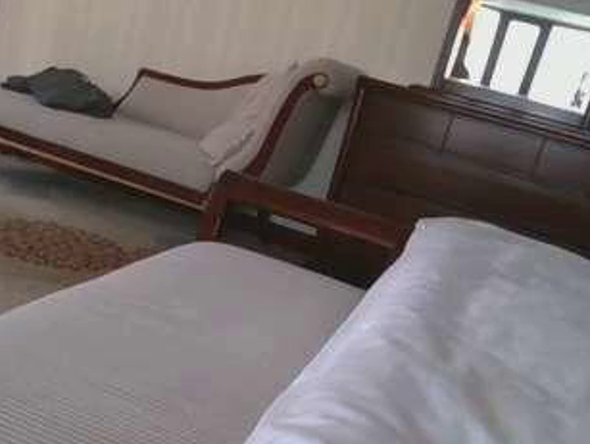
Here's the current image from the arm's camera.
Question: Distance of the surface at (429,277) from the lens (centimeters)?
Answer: Maybe 114.0 centimeters.

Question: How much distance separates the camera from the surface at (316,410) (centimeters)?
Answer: Approximately 59.1 centimeters.

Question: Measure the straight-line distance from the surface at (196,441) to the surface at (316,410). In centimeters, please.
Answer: Straight line: 26.3 centimeters.

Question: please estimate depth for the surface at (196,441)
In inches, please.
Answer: About 31.7 inches from the camera.

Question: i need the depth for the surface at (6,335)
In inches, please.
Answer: 36.9 inches or so.

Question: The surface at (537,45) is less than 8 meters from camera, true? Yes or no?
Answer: Yes

